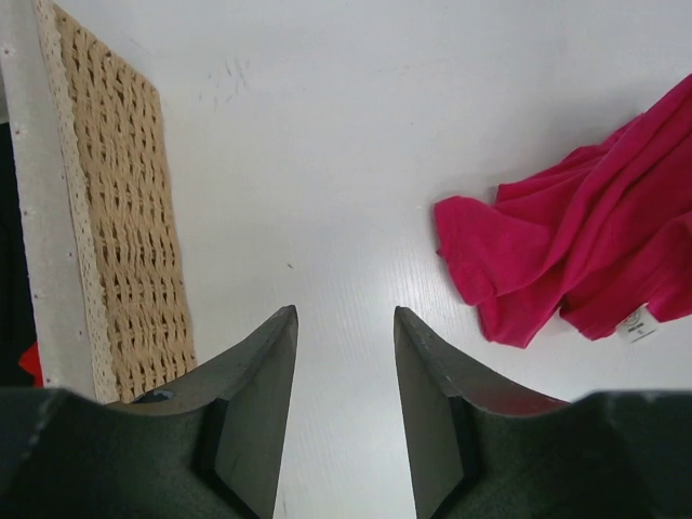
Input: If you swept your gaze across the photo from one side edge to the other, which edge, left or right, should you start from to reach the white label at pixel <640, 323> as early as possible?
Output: right
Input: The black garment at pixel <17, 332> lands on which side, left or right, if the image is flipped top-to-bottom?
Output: left
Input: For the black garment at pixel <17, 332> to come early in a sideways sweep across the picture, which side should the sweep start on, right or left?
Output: left
